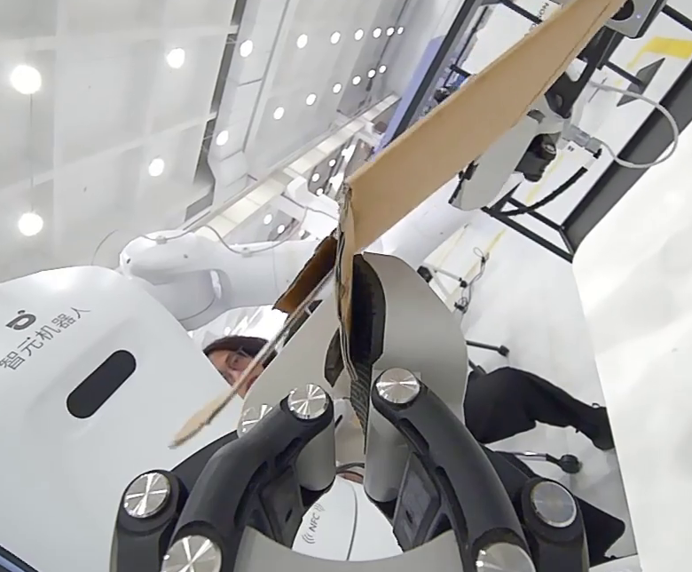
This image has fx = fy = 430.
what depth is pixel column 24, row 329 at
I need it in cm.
33.7 centimeters
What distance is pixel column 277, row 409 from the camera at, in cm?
8.8 centimeters
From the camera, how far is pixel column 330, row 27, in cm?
522.3 centimeters
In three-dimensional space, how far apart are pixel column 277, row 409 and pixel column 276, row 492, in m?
0.015 meters
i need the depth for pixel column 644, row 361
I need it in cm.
40.1 centimeters
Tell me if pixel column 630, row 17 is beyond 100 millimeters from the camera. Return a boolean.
true
